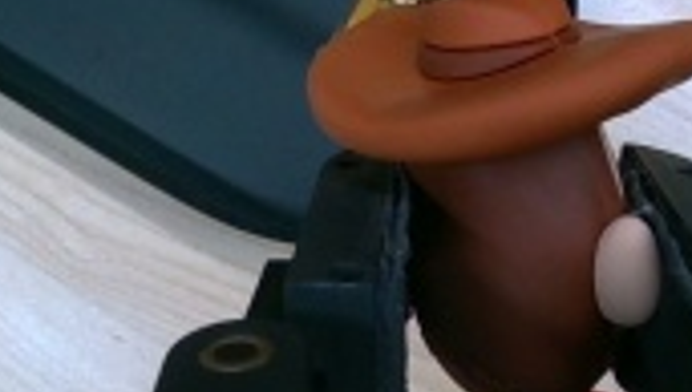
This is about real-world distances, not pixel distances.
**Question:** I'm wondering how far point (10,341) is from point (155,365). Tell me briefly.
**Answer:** About 48 millimeters apart.

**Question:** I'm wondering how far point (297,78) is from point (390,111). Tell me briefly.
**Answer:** About 211 millimeters apart.

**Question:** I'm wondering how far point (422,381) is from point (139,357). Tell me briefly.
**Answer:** About 93 millimeters apart.

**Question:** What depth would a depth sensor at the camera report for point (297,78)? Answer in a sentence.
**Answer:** That's 295 millimeters.

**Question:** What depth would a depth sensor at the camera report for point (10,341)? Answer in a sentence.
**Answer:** I'd estimate 300 millimeters.

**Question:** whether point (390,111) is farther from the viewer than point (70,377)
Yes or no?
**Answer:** No.

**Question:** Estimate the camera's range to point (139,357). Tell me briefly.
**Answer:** About 298 millimeters from the camera.

